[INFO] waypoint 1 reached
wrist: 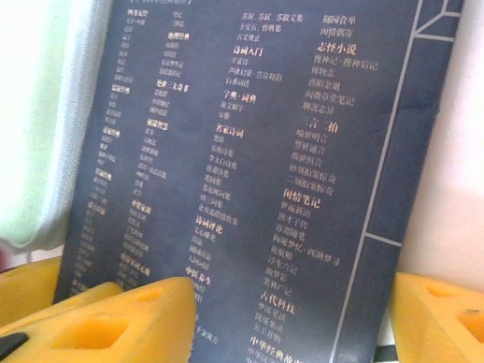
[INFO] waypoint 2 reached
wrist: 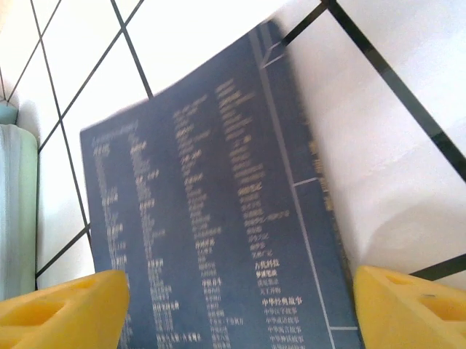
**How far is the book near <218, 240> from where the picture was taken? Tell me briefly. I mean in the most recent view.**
12.4 cm from the camera.

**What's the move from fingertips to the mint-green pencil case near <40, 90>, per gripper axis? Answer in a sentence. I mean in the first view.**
That's 10.0 cm left, 3.1 cm up and 7.5 cm forward.

